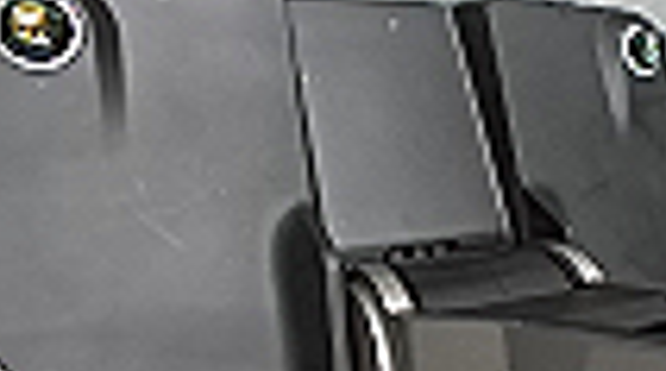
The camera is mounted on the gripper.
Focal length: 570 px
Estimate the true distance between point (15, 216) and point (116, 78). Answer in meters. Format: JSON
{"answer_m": 0.113}
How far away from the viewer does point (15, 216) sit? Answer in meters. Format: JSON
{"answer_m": 0.392}
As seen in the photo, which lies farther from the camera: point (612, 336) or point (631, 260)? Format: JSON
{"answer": "point (631, 260)"}
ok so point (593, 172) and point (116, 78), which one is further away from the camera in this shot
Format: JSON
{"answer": "point (593, 172)"}
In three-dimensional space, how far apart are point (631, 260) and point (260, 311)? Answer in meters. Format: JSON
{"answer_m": 0.348}
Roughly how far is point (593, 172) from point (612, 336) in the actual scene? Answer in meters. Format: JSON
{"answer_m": 0.326}
